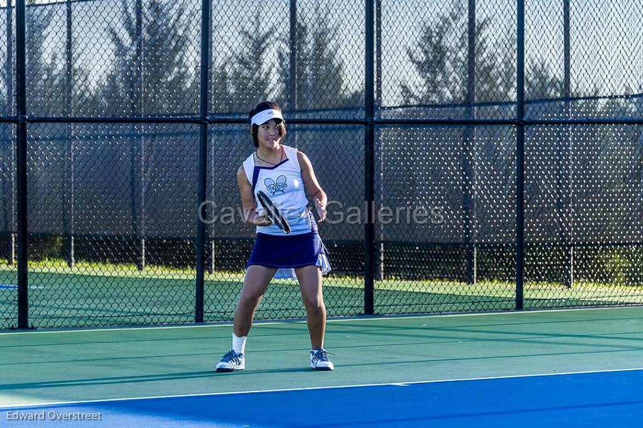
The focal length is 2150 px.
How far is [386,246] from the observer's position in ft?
86.0

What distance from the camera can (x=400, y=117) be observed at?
1000 inches

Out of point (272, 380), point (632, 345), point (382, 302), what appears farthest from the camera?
point (382, 302)

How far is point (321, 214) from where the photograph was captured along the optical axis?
480 inches

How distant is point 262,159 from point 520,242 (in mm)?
7103

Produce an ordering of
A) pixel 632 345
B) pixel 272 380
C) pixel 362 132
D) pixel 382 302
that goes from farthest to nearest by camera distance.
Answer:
pixel 362 132 > pixel 382 302 > pixel 632 345 > pixel 272 380

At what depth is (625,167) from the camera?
79.4ft

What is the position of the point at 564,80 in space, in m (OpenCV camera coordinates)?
(2.80, -1.53, 24.69)

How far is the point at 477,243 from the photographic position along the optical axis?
81.9 feet

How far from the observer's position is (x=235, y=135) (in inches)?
1085

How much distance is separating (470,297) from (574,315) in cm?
354

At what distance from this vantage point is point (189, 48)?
27.4 meters

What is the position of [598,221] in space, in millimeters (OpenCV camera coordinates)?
(3142, 89, 24408)

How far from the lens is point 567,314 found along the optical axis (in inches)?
763

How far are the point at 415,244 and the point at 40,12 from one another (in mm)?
7467

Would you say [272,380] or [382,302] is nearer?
[272,380]

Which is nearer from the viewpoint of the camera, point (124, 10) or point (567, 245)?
point (567, 245)

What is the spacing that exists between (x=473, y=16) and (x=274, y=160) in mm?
12837

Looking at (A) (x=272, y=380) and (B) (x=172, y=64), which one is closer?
(A) (x=272, y=380)

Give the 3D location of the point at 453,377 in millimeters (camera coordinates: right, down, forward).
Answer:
(766, 948, 12447)

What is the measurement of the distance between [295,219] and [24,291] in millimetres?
4770

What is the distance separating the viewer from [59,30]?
30.2m

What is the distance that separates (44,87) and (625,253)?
9.02 metres
